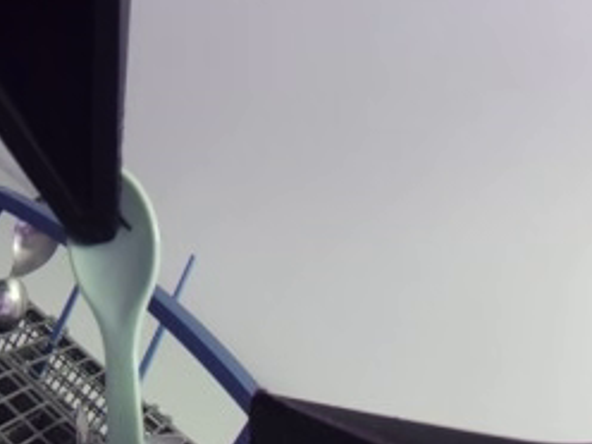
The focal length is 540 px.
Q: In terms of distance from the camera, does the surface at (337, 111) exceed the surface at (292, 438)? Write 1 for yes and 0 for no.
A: 1
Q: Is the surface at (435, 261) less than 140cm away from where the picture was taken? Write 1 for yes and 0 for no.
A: 1
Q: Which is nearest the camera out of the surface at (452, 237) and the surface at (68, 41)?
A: The surface at (68, 41).
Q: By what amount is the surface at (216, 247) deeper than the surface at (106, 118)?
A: 71.1cm.
